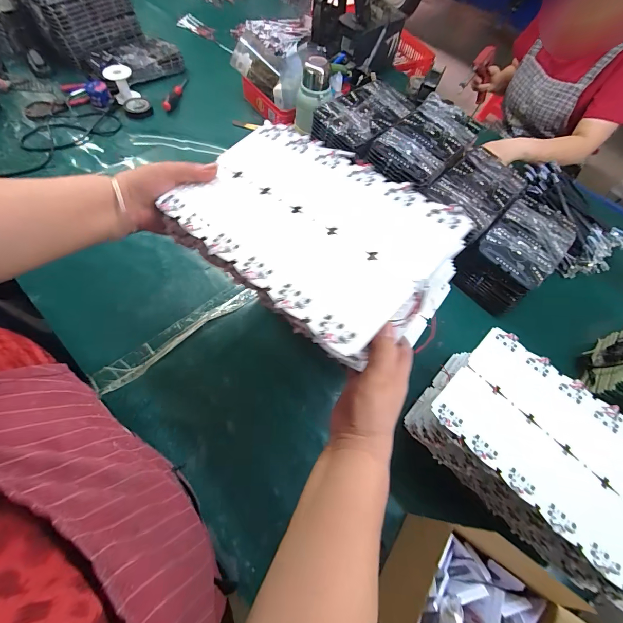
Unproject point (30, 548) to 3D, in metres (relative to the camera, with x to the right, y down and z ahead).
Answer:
(-0.131, 0.110, 0.147)

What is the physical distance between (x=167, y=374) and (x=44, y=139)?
74.0cm

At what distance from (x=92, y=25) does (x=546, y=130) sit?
1346 mm

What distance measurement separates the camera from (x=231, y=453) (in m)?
0.494

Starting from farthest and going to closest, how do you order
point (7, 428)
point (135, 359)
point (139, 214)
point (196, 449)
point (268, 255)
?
point (135, 359)
point (196, 449)
point (139, 214)
point (268, 255)
point (7, 428)

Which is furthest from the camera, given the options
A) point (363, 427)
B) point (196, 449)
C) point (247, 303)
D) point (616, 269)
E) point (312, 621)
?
point (616, 269)

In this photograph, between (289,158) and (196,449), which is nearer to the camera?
(289,158)

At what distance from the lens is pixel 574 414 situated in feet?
1.364

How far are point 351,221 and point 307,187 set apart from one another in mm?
75

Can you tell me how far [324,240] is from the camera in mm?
317

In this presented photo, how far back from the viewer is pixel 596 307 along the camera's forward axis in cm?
74.3

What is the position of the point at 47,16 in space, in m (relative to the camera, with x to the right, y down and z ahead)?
(-0.695, -0.778, 0.832)

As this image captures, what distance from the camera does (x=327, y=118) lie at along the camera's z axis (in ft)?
2.306

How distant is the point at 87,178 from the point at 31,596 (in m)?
0.375

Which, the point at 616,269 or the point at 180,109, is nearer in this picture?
the point at 616,269

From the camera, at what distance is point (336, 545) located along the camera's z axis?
0.237m

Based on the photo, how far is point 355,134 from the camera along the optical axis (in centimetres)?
69.9

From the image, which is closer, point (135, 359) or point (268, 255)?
point (268, 255)

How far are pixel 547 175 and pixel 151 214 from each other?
2.676 feet

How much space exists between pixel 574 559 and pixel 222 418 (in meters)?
0.511

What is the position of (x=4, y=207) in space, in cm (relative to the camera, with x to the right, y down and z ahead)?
(-30.6, -10.3, 31.5)

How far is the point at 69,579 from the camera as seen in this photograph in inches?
5.65

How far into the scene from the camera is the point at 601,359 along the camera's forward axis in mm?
622
